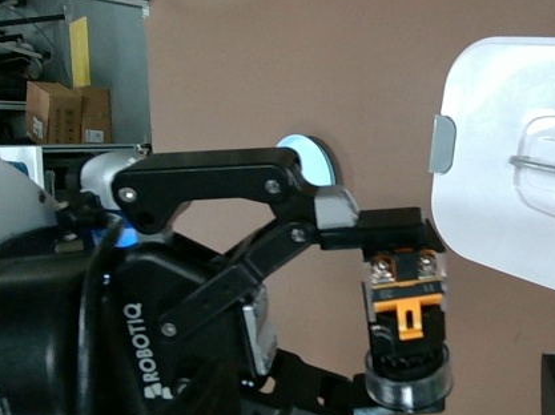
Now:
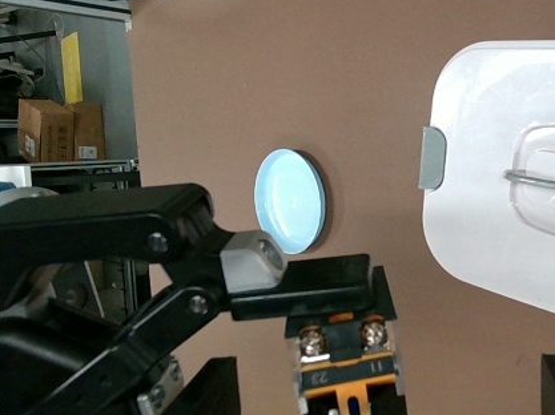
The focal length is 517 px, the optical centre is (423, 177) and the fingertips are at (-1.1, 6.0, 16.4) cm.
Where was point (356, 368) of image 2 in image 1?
[413, 288]
